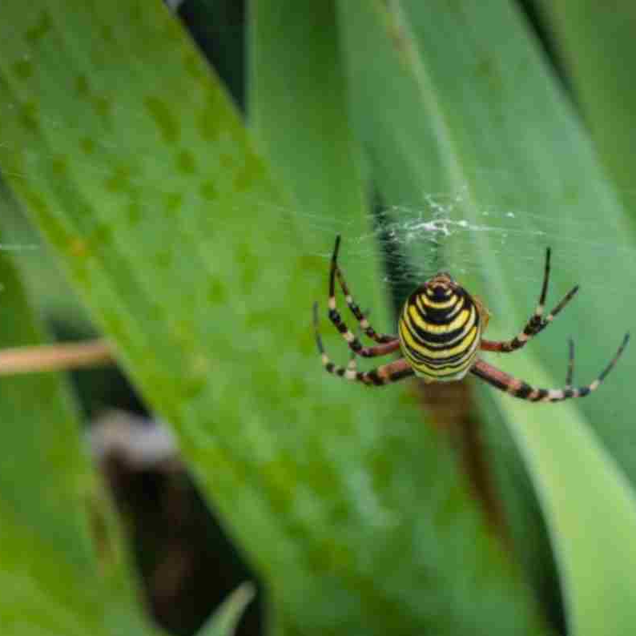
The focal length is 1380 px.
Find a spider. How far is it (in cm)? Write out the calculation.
Position in the image: (445, 339)
Opposite edges: (313, 319), (616, 360)
Span in pixels = sqrt((616 - 313)**2 + (360 - 319)**2) = 306 px
True span ~ 3.5 cm
Distance = focal length * true span / span in pixels = 1380 * 3.5 / 306 = 15.8 cm
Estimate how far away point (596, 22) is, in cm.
15.3
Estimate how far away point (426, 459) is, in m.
0.137
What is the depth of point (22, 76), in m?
0.122
